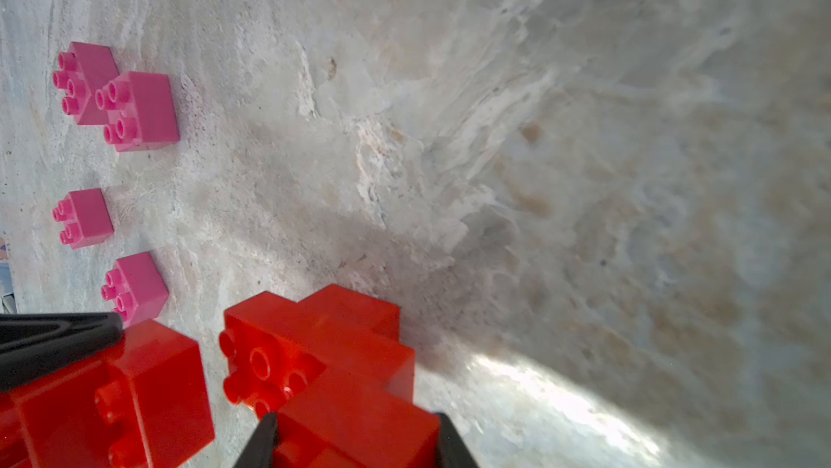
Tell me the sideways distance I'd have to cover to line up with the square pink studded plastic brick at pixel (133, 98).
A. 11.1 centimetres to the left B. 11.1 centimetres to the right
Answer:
A. 11.1 centimetres to the left
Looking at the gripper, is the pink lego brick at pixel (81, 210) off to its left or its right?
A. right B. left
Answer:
B. left
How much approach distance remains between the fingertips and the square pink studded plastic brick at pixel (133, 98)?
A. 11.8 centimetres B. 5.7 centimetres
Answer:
A. 11.8 centimetres
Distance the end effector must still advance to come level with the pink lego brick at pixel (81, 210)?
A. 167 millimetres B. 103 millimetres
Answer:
A. 167 millimetres
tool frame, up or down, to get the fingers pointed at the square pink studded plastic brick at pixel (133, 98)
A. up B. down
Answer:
A. up
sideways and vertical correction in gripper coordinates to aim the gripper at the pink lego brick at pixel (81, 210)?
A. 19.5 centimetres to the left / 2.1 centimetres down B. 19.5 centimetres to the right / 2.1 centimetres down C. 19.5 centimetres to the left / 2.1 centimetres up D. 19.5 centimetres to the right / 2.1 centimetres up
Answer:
A. 19.5 centimetres to the left / 2.1 centimetres down
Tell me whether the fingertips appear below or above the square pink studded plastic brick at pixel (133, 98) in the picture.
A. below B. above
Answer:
A. below
